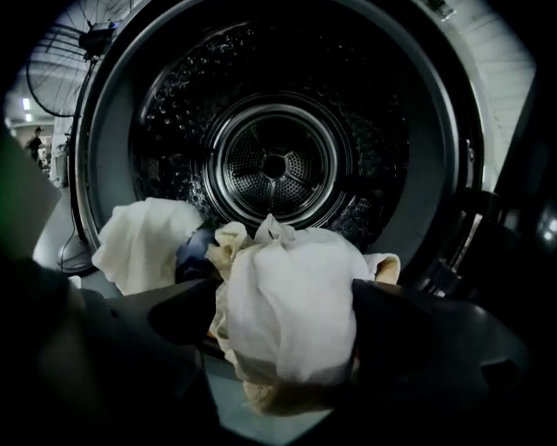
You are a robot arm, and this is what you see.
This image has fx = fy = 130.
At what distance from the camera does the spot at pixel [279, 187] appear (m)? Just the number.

0.513

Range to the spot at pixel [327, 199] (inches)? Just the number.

19.0

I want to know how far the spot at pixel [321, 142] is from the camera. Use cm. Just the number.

44.0

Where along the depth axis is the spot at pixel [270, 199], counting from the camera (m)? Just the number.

0.525

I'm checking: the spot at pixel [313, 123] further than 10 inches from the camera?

yes

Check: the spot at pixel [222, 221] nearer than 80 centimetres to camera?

yes

